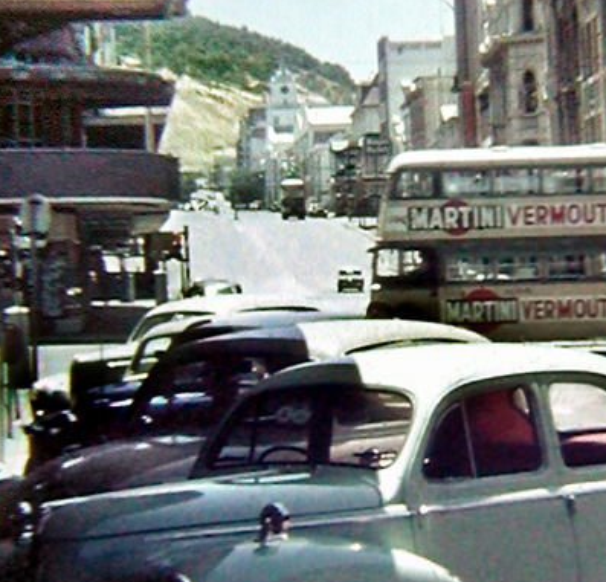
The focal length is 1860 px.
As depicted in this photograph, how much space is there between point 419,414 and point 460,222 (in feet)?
98.1

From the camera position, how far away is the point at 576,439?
8242mm

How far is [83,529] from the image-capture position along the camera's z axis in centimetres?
727

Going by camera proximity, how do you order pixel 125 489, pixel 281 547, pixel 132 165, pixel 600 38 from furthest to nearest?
pixel 600 38 → pixel 132 165 → pixel 125 489 → pixel 281 547

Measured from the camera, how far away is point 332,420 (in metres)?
7.97

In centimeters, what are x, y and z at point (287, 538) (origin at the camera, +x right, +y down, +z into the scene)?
(-6, 95, 723)

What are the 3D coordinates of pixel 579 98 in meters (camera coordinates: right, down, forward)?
(11.74, -8.16, 78.19)

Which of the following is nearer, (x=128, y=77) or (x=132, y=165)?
(x=132, y=165)

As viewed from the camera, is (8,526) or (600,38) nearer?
(8,526)

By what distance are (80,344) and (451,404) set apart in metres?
37.0

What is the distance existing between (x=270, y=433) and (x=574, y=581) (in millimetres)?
1455

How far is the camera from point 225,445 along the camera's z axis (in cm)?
842

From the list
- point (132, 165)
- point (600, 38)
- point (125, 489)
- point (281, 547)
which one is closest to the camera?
point (281, 547)

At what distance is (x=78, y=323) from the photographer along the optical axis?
4899 cm

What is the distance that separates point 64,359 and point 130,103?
40676 mm

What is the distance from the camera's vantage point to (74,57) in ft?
256

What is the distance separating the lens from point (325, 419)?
7.99 m

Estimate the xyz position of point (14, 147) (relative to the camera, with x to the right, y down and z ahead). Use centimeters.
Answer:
(-1041, -518, 6707)

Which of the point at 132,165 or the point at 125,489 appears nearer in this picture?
the point at 125,489

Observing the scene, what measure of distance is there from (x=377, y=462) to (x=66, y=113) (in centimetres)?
6560

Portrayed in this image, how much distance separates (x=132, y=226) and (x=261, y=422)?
5898 cm

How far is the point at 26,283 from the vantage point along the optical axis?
3533cm

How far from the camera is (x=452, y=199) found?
37.6 metres
